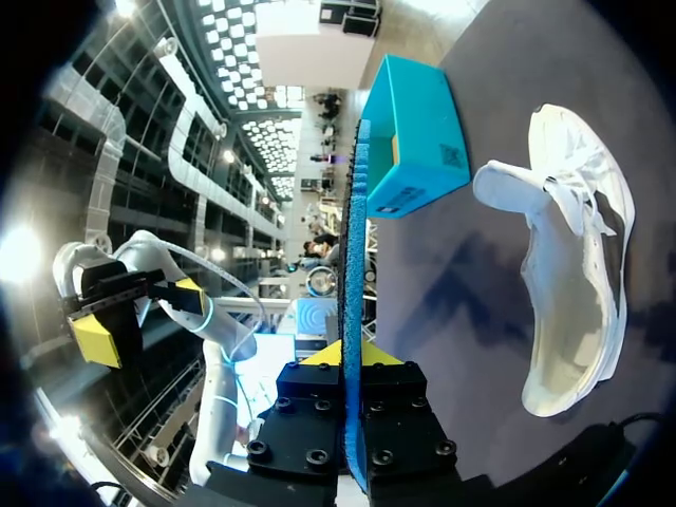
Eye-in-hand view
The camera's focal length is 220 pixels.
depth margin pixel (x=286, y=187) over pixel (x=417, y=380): 7.18 metres.
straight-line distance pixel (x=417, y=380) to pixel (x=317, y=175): 7.41 metres.
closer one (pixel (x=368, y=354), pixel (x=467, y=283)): Pixel (x=368, y=354).
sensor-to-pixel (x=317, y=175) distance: 6.84 metres.
